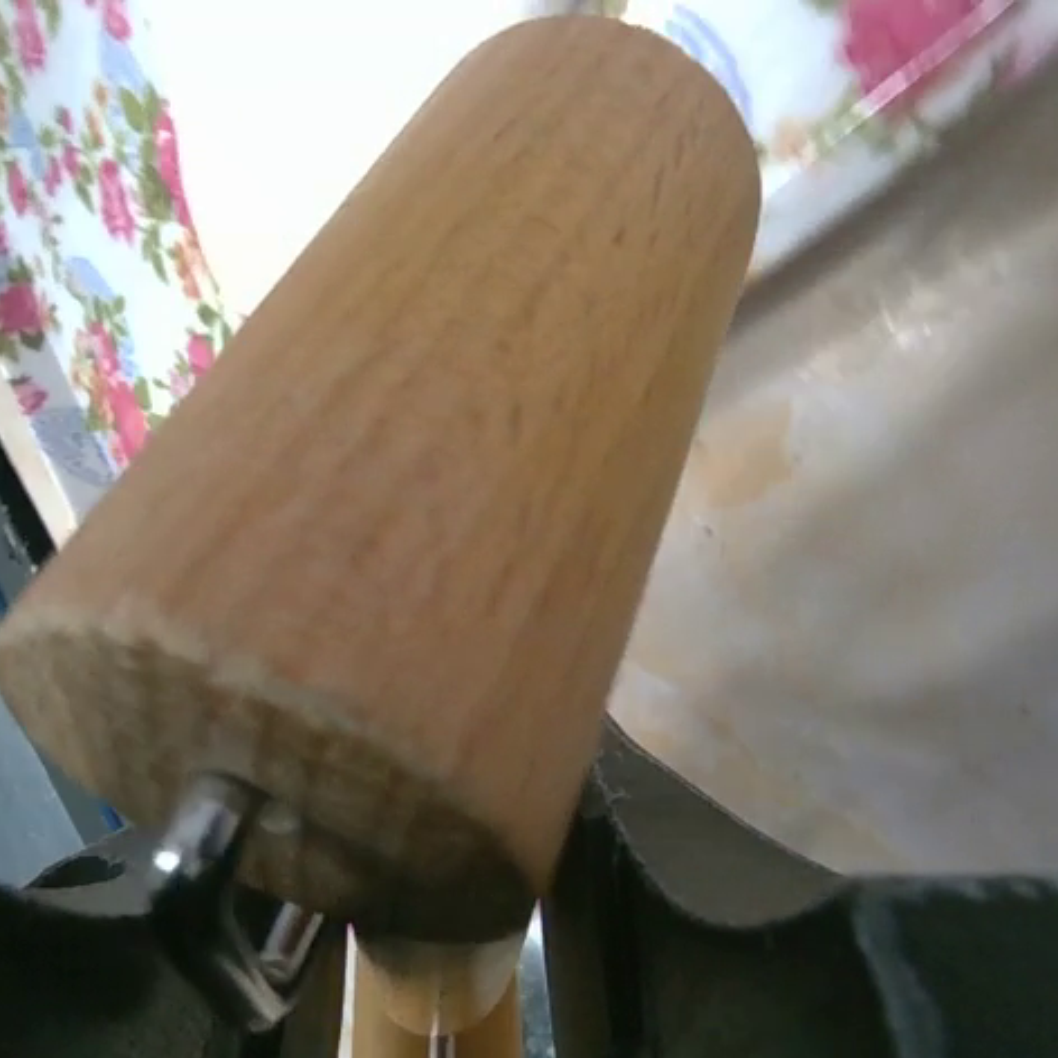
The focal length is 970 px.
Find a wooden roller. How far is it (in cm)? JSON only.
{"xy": [326, 615], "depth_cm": 6.7}
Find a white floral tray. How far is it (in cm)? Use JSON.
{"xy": [30, 99], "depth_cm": 26.1}
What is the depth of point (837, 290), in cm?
12.2
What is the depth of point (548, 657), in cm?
7.4
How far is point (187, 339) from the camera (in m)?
0.241
